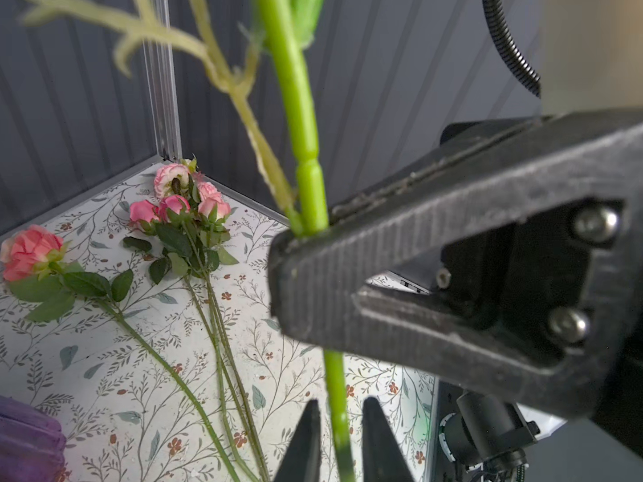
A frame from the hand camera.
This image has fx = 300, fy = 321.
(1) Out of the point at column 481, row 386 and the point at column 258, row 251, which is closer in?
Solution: The point at column 481, row 386, by the look of it.
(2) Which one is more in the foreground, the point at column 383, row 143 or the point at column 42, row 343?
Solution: The nearer one is the point at column 42, row 343.
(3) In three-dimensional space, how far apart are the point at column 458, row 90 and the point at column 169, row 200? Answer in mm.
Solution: The distance is about 521mm.
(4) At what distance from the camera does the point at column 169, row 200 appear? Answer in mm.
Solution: Its depth is about 561mm.
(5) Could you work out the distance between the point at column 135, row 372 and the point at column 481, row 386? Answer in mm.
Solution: Straight line: 471mm.
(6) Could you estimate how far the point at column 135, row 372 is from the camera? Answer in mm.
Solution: Roughly 419mm.
